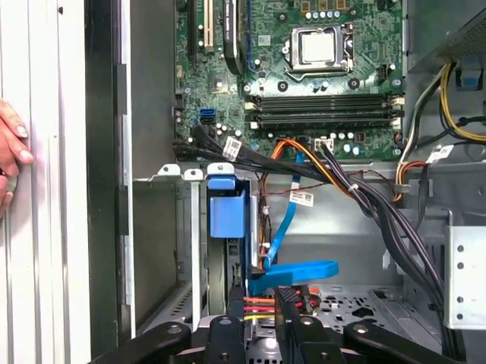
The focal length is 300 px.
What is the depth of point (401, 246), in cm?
22.0
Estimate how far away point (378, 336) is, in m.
0.104
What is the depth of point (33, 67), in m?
0.380
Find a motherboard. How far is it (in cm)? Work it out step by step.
Pixel: (307, 72)
Edge pixels: (175, 80), (402, 80)
Size in the image = 402 - 175 = 227 px
True size: about 24.6 cm
Depth = focal length * true size / size in the image = 300 * 24.6 / 227 = 32.5 cm
